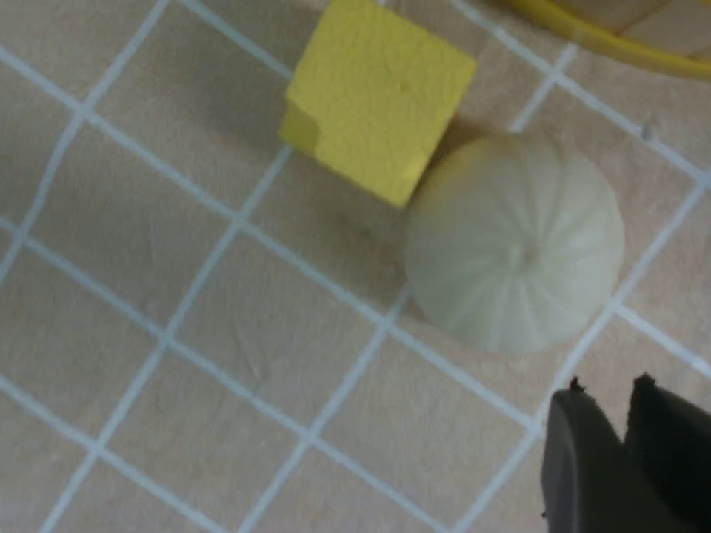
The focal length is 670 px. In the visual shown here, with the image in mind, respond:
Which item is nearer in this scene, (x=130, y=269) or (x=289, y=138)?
(x=289, y=138)

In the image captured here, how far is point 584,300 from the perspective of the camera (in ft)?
0.540

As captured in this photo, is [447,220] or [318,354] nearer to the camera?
[447,220]

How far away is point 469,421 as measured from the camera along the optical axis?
0.655 feet

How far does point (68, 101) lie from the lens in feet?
0.687

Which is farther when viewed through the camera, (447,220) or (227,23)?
(227,23)

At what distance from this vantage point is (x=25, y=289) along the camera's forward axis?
21.5cm

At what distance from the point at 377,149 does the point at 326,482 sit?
0.105m

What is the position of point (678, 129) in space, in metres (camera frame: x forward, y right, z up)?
(0.190, 0.090, 0.038)

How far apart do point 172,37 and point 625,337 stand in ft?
0.528

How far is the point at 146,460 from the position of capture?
21.4 cm

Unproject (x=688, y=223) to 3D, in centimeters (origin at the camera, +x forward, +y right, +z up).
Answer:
(19.2, 9.4, 1.2)

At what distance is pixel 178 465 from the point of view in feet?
0.698

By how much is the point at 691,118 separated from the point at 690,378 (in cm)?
7.3

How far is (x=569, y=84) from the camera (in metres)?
0.191

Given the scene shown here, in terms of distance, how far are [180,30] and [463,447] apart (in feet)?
0.497

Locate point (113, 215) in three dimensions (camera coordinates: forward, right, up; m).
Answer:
(0.210, -0.076, 0.016)

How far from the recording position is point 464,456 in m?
0.201

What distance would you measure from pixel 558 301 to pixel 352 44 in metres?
0.078

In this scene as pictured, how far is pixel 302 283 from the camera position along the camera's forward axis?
203mm

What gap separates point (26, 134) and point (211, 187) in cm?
6.3
